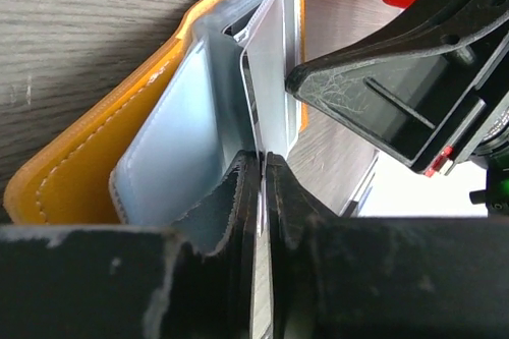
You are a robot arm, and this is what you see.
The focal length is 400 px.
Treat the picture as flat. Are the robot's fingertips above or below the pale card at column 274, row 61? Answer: below
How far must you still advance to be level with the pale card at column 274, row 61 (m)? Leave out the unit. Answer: 0.037
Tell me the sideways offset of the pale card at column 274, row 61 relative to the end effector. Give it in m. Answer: 0.005 to the right
